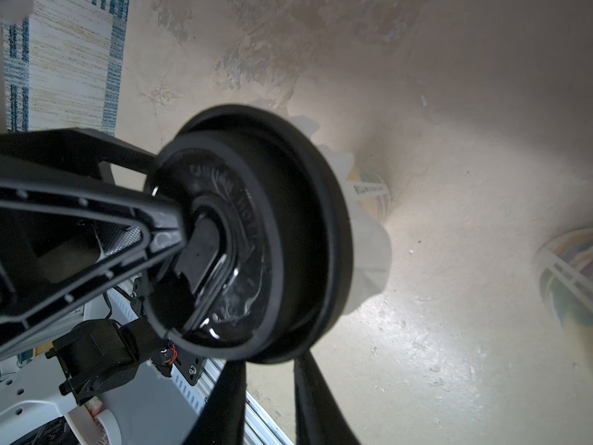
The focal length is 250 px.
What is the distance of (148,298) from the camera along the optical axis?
9.3 centimetres

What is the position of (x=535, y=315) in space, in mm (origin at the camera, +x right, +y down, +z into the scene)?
(167, 61, 196)

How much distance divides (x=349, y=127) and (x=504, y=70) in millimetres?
107

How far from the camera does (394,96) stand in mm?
217

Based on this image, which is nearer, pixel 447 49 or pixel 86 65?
pixel 447 49

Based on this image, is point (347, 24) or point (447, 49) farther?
point (347, 24)

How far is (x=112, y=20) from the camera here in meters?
0.408

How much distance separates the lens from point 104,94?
1.468 feet

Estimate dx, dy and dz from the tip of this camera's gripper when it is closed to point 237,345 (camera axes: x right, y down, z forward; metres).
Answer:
(-0.010, -0.012, -0.014)

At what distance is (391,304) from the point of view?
241 mm

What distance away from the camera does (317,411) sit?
6.6 cm

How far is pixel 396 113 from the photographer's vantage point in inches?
8.60

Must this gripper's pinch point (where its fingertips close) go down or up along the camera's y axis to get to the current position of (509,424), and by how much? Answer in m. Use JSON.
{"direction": "down", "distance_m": 0.095}

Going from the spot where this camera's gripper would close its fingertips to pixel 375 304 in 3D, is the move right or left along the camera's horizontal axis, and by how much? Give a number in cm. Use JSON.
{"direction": "right", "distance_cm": 8.4}

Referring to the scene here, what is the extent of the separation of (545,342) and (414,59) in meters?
0.214

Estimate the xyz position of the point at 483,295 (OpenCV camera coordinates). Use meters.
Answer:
(0.141, 0.052, 0.209)

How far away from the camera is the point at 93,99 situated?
43.6 cm

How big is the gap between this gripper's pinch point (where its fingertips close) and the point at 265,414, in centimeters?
30.7

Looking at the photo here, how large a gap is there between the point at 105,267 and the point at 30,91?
0.502 meters

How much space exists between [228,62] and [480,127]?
25.9 cm

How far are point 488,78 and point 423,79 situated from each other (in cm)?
4.0

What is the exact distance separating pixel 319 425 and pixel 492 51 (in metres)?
0.237

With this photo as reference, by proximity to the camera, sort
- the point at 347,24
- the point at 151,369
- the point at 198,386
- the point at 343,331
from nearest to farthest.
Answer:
the point at 347,24 → the point at 343,331 → the point at 198,386 → the point at 151,369

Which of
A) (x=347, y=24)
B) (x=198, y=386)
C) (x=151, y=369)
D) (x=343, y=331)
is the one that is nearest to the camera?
(x=347, y=24)

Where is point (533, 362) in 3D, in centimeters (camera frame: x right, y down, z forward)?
(16.9, 9.4, 20.1)

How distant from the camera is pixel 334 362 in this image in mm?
277

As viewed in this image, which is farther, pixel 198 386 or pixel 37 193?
pixel 198 386
